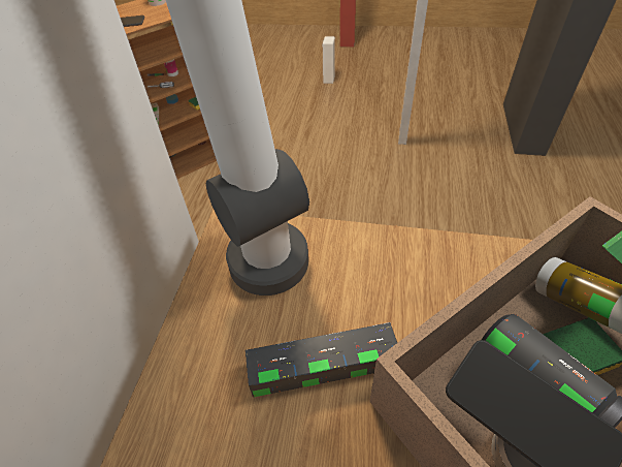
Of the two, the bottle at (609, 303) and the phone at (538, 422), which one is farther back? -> The bottle
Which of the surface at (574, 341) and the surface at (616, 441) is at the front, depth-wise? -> The surface at (616, 441)
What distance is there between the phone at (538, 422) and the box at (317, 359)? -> Approx. 0.239 m
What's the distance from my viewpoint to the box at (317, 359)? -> Approx. 0.547 m
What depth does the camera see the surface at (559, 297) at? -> Approx. 0.592 m
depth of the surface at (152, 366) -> Approx. 0.588 m
